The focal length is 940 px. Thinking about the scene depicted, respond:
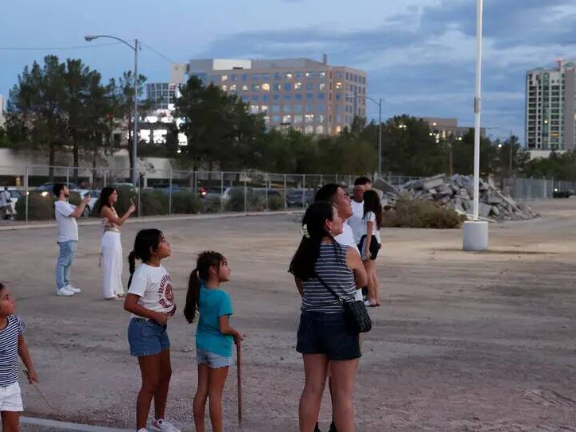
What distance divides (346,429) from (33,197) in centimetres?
3473

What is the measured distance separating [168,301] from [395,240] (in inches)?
932

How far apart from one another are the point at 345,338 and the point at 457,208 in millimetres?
37386

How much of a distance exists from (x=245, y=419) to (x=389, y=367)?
7.82 feet

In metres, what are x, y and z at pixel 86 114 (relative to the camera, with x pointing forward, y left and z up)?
(68.36, 14.81, 7.48)

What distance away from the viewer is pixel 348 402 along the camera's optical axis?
593 centimetres

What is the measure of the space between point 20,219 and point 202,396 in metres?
33.8

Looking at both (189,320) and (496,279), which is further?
(496,279)

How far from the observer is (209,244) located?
2742 cm

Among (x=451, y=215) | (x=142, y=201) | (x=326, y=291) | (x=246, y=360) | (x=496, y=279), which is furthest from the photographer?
(x=142, y=201)

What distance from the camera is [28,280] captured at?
54.1 ft

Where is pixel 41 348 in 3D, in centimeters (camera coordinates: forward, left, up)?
(983, 259, -140)

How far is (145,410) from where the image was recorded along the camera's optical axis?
620 cm

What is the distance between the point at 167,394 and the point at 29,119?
6457 centimetres

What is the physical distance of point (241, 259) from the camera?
72.0 ft

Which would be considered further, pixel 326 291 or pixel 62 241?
pixel 62 241

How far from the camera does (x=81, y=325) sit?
11441 mm

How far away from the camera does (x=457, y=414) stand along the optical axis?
7340 mm

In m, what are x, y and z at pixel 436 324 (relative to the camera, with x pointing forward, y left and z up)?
(12.01, -1.85, -1.36)

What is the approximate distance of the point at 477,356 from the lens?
987cm

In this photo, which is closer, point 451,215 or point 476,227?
point 476,227

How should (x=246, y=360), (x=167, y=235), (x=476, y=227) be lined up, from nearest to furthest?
(x=246, y=360), (x=476, y=227), (x=167, y=235)

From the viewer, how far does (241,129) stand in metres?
76.1
